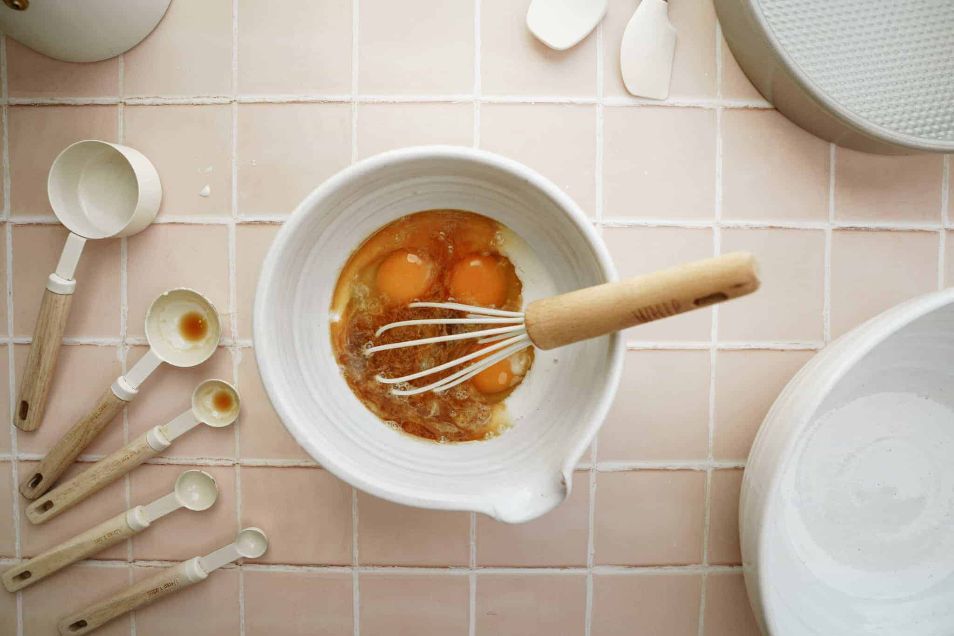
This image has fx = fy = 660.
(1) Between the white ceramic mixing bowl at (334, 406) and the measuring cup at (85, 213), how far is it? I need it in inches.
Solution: The measuring cup at (85, 213) and the white ceramic mixing bowl at (334, 406) are 9.6 inches apart.
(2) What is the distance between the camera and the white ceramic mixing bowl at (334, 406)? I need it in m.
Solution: The depth of the white ceramic mixing bowl at (334, 406) is 0.472 meters.
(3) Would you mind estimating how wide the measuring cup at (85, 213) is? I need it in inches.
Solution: The measuring cup at (85, 213) has a width of 2.6 inches.
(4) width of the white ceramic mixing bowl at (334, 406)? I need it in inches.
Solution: The true width of the white ceramic mixing bowl at (334, 406) is 10.0 inches.
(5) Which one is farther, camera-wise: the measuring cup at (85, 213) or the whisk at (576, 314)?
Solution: As for the measuring cup at (85, 213) and the whisk at (576, 314), the farther away is the measuring cup.
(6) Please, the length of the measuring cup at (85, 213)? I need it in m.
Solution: Along its longest axis, the measuring cup at (85, 213) measures 0.227 meters.
